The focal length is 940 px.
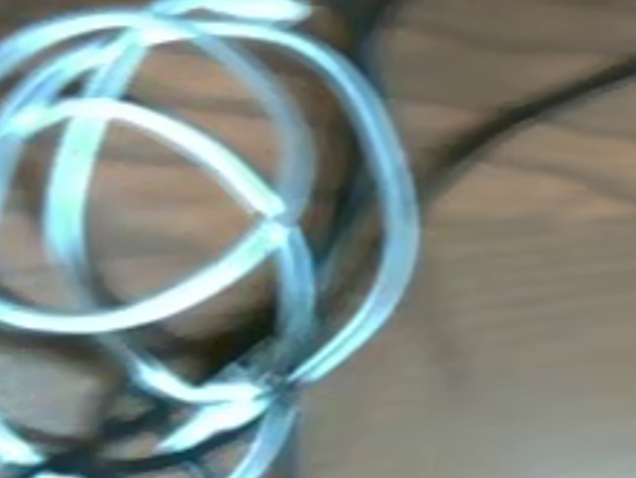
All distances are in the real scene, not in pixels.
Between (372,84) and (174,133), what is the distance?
58 mm

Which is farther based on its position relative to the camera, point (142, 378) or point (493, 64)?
point (493, 64)

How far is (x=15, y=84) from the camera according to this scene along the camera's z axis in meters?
0.203

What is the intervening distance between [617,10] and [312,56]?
11.8 centimetres

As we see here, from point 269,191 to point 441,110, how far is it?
0.059 metres

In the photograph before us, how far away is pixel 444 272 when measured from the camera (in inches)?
10.86

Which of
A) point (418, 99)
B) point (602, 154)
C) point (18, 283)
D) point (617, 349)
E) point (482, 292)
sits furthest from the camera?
point (617, 349)

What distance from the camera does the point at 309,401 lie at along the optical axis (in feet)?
0.838

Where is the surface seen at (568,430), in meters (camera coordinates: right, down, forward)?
(0.089, 0.067, 0.319)

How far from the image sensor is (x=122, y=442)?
0.226 metres

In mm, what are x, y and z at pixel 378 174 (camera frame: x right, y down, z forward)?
(17, -17, 257)

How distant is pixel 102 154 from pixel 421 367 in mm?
114

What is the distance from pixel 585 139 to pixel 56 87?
0.170 meters

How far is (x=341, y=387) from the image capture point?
26.0 cm

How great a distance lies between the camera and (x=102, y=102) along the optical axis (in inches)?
8.39

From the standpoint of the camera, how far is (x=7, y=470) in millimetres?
212

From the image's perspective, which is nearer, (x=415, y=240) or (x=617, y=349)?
(x=415, y=240)

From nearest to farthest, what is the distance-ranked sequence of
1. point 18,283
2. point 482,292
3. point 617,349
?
point 18,283
point 482,292
point 617,349

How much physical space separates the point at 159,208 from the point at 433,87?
0.285 feet

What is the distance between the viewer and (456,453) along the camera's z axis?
0.949 feet

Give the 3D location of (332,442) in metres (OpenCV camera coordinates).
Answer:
(0.004, 0.058, 0.262)

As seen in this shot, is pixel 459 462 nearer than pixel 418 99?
No

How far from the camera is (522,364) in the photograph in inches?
11.82
